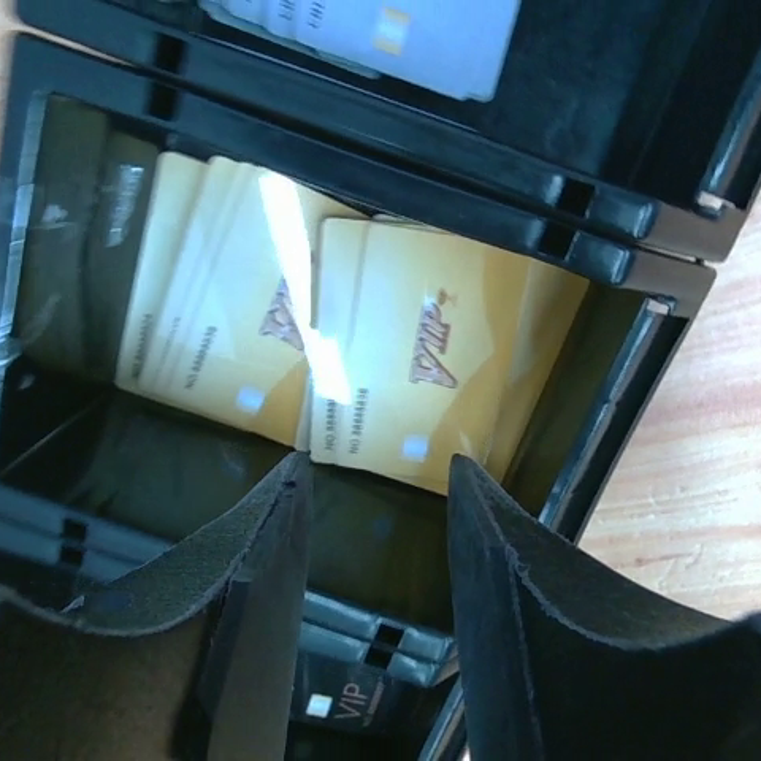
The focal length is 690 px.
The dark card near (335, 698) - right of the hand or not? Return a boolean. false
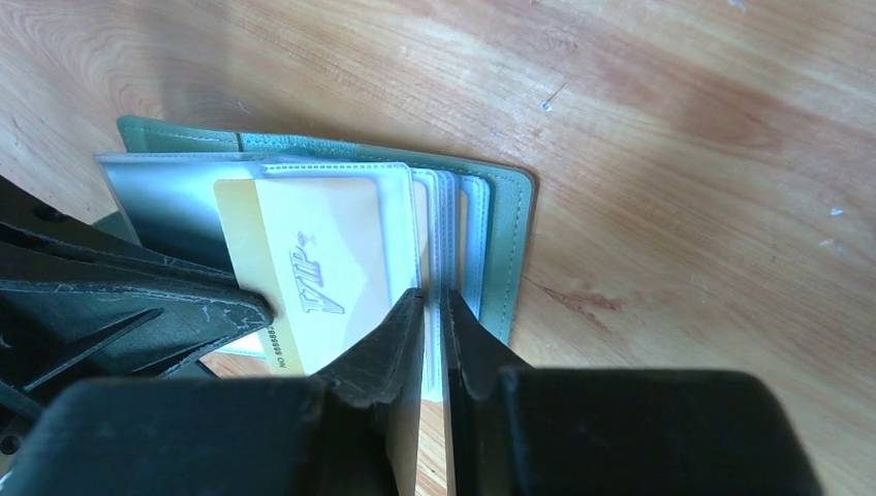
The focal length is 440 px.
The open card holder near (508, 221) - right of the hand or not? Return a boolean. true
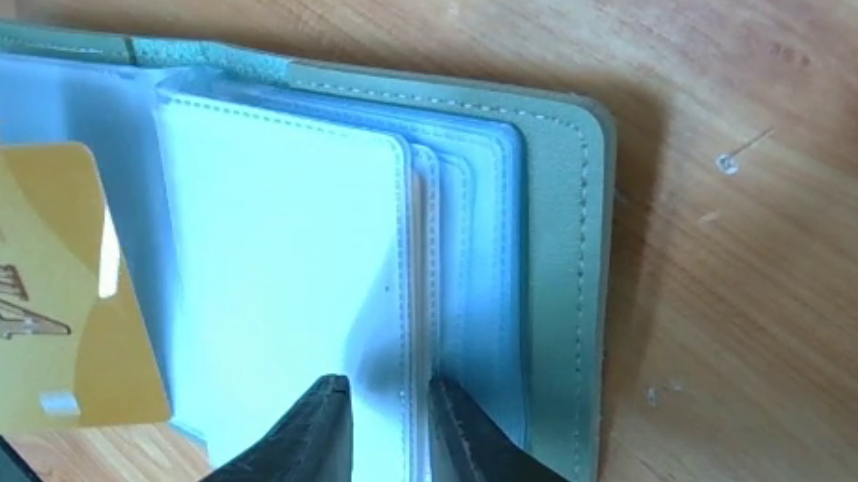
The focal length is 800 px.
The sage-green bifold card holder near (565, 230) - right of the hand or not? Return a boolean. true
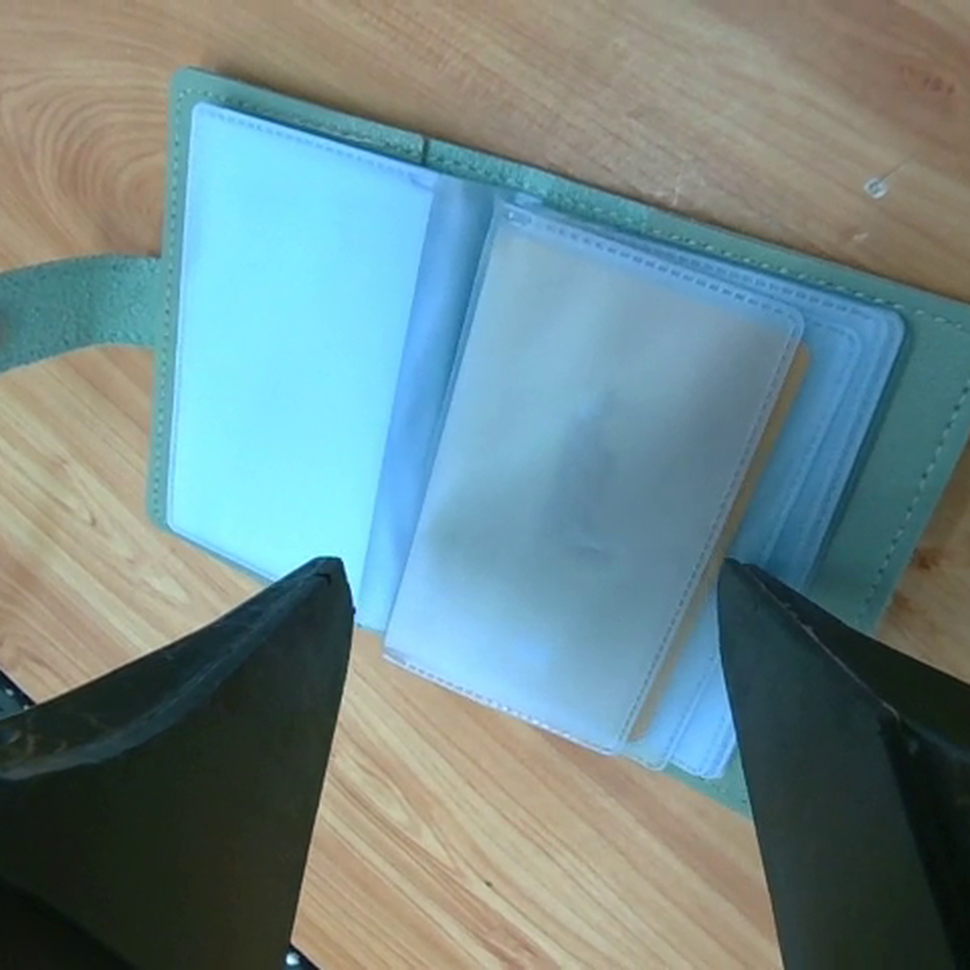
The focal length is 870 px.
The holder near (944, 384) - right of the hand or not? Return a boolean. true
